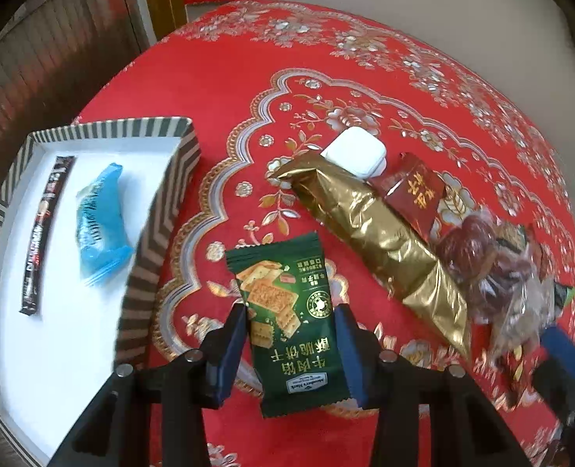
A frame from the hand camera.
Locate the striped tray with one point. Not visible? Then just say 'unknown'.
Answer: [156, 229]
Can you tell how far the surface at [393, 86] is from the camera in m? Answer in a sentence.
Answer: Seen from the camera, the surface at [393, 86] lies at a depth of 0.218 metres.
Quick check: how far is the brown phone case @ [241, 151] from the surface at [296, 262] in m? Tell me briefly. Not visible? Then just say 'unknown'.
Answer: unknown
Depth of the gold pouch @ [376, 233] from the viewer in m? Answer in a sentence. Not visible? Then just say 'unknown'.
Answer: Measured from the camera, the gold pouch @ [376, 233] is 0.126 metres away.
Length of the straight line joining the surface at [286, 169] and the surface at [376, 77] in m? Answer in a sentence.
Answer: The vector from the surface at [286, 169] to the surface at [376, 77] has a length of 0.195 metres.
